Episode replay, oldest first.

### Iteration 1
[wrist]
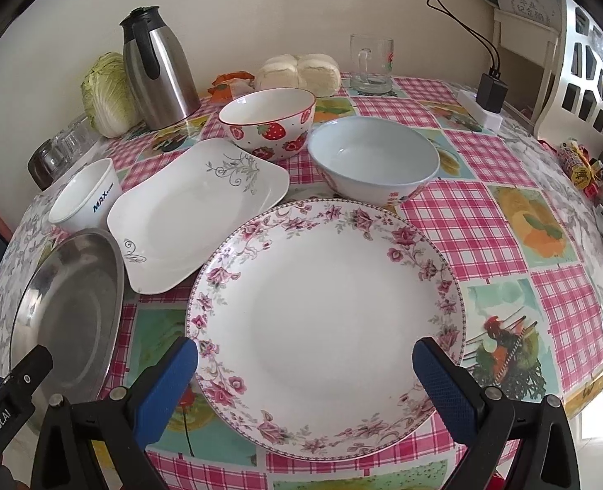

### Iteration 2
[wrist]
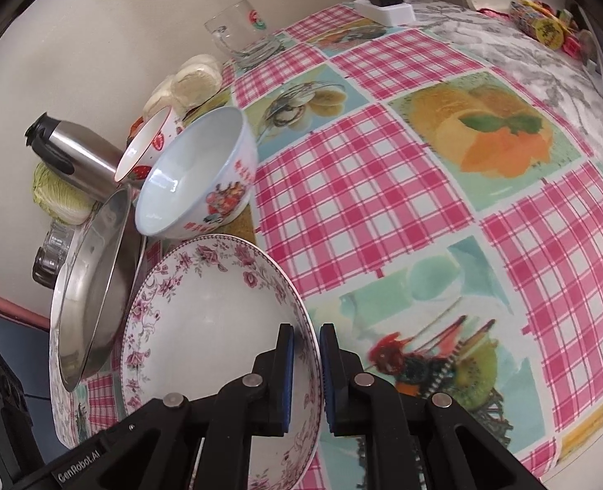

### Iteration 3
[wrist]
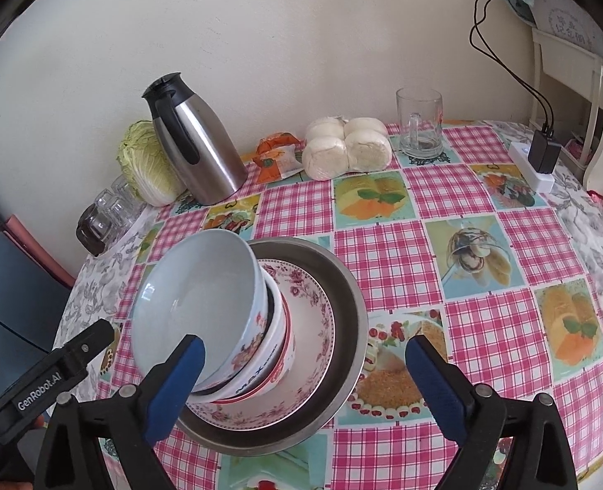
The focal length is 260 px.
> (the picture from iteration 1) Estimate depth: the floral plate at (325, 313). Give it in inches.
6.6 inches.
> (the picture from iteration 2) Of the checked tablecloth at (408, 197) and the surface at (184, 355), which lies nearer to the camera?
The checked tablecloth at (408, 197).
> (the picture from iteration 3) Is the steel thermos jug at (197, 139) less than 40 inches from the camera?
Yes.
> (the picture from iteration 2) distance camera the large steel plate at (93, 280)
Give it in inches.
10.2 inches.
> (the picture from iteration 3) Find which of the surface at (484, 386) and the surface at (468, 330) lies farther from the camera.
The surface at (468, 330).
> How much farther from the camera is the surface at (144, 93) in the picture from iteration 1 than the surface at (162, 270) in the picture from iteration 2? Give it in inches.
7.3 inches.
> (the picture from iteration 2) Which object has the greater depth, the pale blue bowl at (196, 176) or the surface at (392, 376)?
The pale blue bowl at (196, 176).
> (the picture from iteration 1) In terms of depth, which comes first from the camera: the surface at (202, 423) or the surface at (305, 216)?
The surface at (202, 423).
